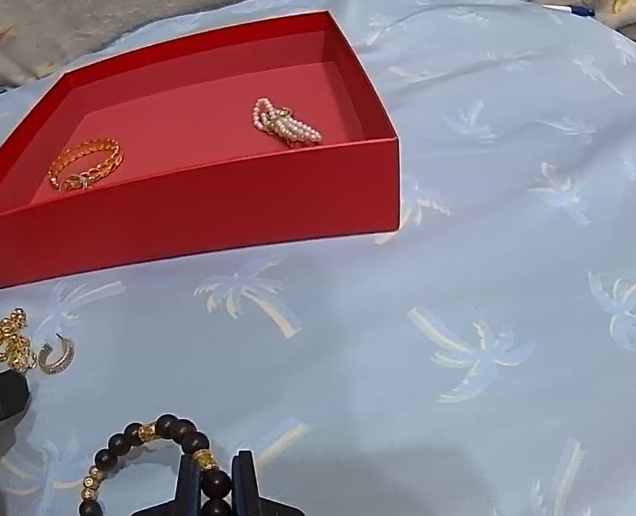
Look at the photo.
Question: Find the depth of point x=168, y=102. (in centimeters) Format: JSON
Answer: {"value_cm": 38}

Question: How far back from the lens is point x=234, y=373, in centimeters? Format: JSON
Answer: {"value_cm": 17}

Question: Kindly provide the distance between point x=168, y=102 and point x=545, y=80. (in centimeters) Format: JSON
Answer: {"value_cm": 31}

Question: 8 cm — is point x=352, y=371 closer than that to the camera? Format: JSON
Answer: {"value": false}

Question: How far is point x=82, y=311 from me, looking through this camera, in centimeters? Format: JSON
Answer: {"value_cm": 21}

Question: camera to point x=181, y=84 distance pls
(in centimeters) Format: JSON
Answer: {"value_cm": 40}

